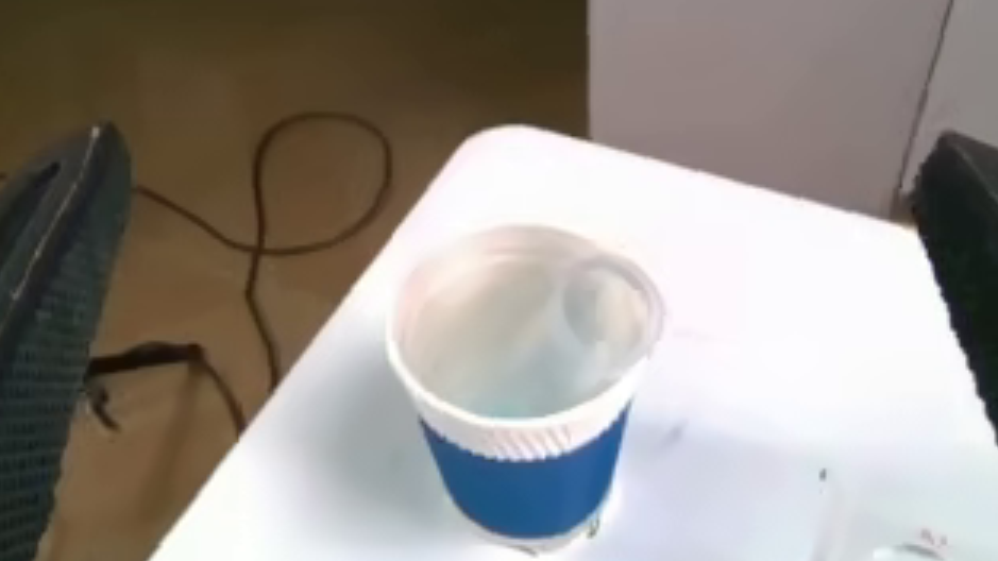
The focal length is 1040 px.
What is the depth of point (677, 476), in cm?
35.3
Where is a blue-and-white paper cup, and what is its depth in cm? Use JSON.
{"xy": [524, 329], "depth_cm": 29.9}
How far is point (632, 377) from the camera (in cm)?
28.4
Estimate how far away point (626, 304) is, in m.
0.298
